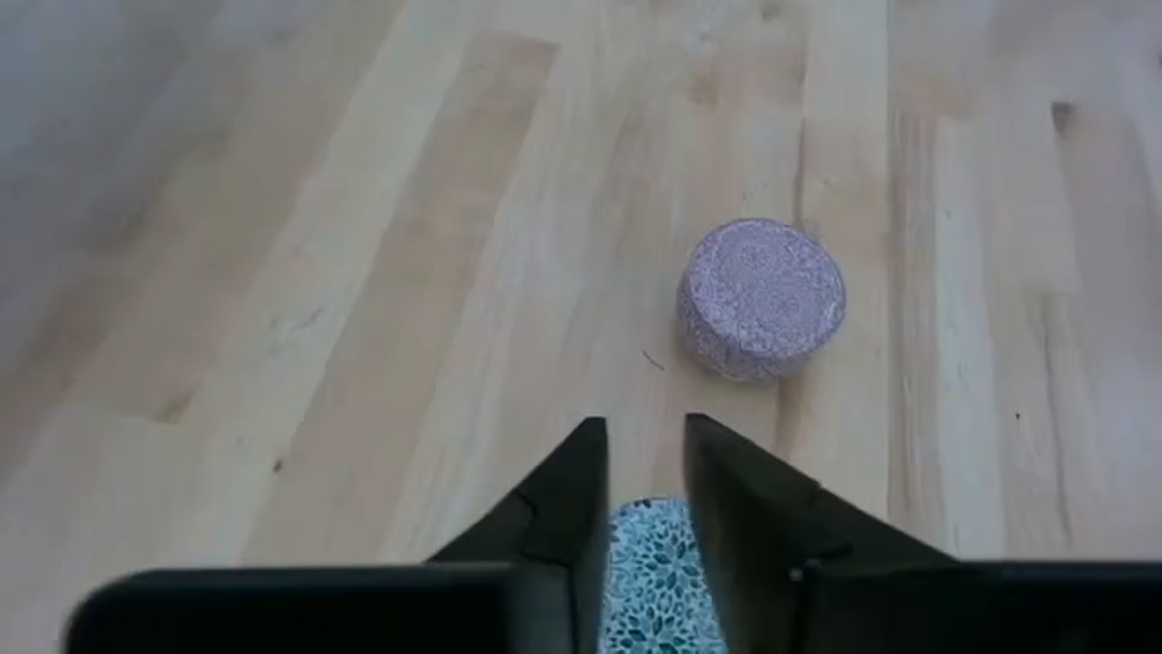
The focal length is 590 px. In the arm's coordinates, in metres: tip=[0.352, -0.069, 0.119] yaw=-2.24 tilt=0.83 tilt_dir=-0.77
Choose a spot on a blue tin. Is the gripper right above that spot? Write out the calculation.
Blue tin: at (654, 591)
Spot straight below the gripper: (579, 536)
Gap right in the picture ≈ 0.020 m
Gap up in the picture ≈ -0.022 m
Picture right, in the arm's axes = (cos(yaw), sin(yaw)) = (cos(-2.24), sin(-2.24)) = (-0.620, -0.784)
Picture up, in the arm's axes = (-sin(yaw), cos(yaw)) = (0.784, -0.620)
Move = gap right · picture right + gap up · picture up = 0.020 · (-0.620, -0.784) + (-0.022) · (0.784, -0.620) = (-0.030, -0.002) m
Goal = tip + move = (0.352, -0.069) + (-0.030, -0.002) = (0.322, -0.071) m
Distance to move = √((-0.030)² + (-0.002)²) = 0.030 m
Lined up (within 0.02 m)? 0.030 ≥ 0.02, so no
